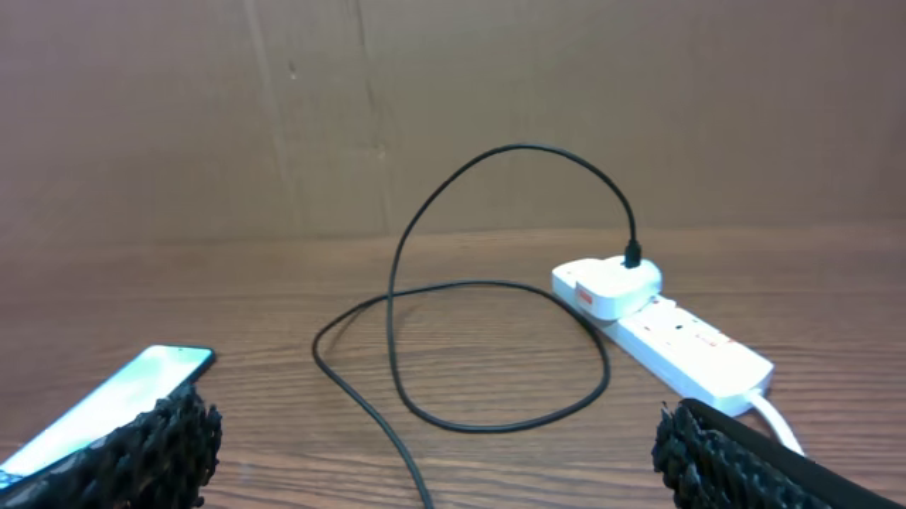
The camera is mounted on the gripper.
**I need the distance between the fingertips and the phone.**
40.7 centimeters

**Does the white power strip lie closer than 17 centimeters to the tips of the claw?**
No

